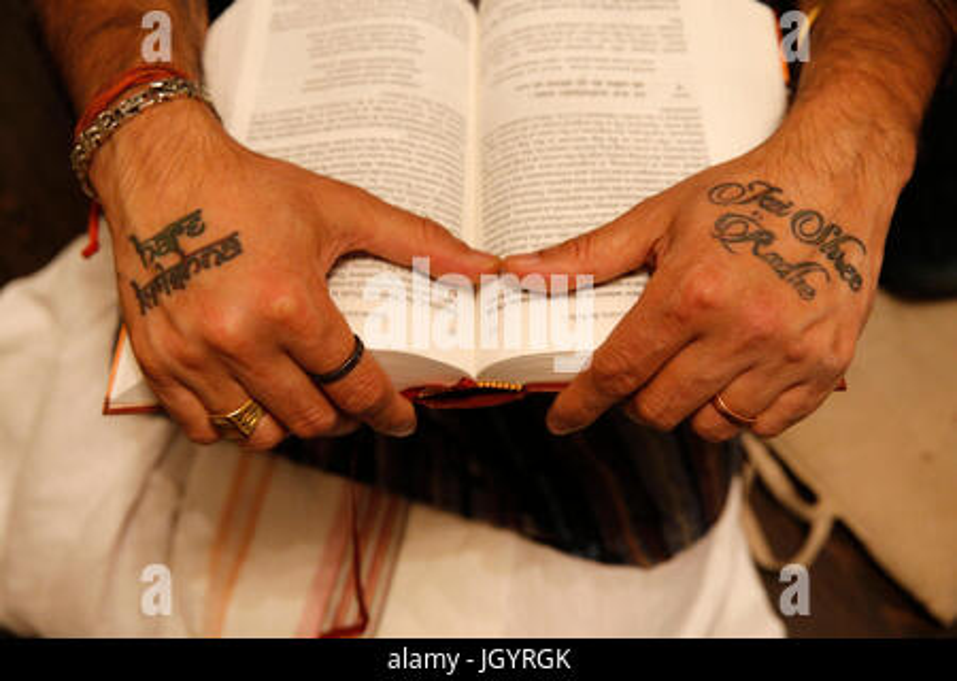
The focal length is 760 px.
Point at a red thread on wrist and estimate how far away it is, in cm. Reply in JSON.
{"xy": [101, 107], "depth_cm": 29.7}
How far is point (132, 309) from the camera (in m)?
0.274
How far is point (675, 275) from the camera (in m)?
0.265
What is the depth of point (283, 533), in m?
0.406
